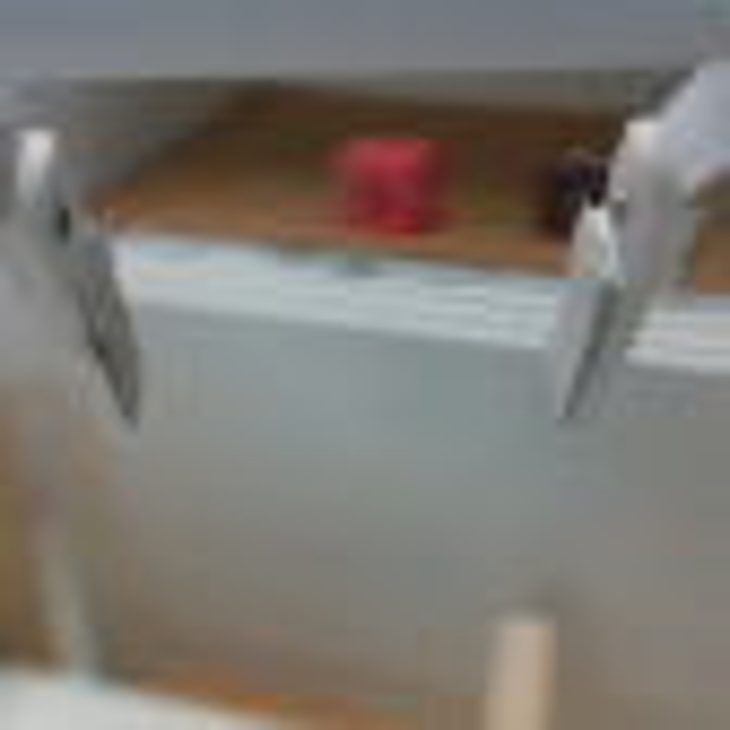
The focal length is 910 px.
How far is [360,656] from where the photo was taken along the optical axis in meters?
0.34

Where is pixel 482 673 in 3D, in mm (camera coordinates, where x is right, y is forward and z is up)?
(38, 327, -109)

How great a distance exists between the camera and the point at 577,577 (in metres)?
0.30

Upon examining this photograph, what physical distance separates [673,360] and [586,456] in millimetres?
39

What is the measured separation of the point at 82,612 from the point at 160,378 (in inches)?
4.20

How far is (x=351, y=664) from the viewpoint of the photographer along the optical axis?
340 millimetres

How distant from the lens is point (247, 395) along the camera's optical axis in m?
0.29

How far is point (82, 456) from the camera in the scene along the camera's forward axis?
1.051 ft

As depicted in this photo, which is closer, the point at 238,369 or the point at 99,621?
the point at 238,369

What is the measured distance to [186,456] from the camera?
0.31 m

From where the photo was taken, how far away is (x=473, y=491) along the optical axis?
0.29 m

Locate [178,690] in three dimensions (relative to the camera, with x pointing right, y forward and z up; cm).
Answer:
(-7.6, 35.7, -12.6)

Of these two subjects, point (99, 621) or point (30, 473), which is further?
point (99, 621)

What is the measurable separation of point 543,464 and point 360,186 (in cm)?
17.8

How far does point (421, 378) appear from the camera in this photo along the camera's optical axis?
0.916 feet

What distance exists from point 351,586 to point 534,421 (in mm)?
95

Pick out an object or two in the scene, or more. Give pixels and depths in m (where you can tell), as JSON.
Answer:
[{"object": "brown shelf", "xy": [265, 186]}, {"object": "red block", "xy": [395, 186], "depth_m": 0.407}]

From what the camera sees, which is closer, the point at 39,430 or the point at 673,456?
the point at 673,456
